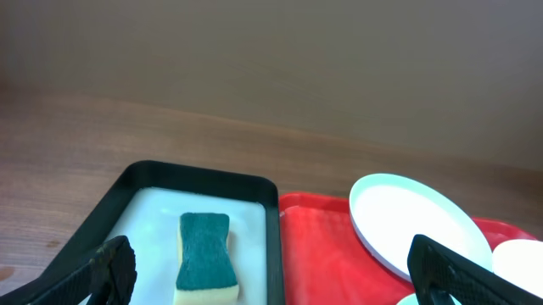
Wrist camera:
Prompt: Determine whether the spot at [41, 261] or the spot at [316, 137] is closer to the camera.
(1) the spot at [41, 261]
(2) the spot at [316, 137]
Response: 1

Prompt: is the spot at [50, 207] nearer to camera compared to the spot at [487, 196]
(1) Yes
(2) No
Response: 1

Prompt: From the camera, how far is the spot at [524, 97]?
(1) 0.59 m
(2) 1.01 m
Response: 1

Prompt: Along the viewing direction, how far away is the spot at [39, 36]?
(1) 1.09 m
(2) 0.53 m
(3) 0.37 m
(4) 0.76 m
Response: 2

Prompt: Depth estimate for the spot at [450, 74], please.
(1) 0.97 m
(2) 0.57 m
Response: 2

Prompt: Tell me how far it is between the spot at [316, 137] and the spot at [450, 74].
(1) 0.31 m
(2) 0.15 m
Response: 1

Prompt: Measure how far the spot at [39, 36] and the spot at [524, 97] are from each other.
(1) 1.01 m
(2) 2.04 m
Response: 1

